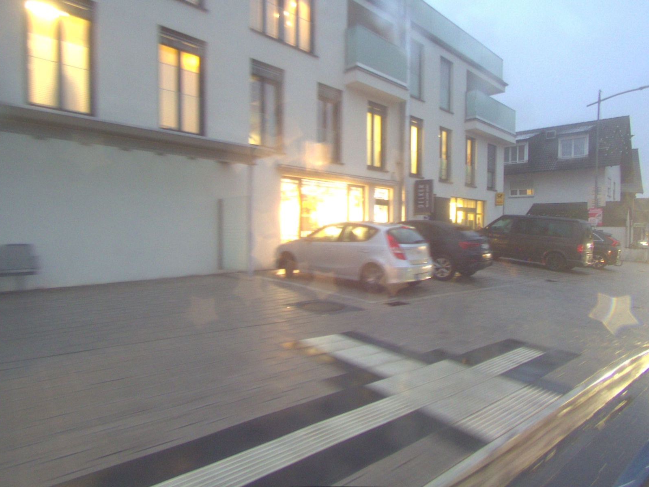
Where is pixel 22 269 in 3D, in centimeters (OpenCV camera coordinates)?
(-579, 48, 796)

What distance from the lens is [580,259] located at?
46.4 feet

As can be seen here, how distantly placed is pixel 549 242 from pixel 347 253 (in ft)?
32.4

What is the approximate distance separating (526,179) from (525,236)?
19.1 meters

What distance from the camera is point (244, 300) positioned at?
7209 millimetres

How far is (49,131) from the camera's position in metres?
6.95

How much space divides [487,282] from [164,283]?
7.87 metres

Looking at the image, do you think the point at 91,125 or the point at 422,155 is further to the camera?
the point at 422,155

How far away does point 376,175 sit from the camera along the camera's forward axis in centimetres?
1510

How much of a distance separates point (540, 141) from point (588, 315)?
1217 inches

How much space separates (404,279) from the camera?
816 centimetres

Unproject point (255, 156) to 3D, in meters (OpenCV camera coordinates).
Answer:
(-1.66, -2.00, 9.73)

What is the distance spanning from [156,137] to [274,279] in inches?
153

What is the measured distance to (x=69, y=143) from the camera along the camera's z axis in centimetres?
845

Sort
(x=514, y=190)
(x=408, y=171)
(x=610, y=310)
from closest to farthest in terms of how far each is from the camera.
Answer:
(x=610, y=310), (x=408, y=171), (x=514, y=190)

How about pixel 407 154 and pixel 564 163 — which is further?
pixel 564 163

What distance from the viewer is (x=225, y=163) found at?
10.8 m

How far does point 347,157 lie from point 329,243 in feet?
18.3

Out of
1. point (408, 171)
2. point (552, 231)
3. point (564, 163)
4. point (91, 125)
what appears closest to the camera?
point (91, 125)

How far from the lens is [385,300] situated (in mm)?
7631

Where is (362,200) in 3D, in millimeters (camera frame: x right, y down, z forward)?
(1411, -1559, 15048)

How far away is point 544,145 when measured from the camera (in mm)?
32572

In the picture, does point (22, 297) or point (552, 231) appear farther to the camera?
point (552, 231)
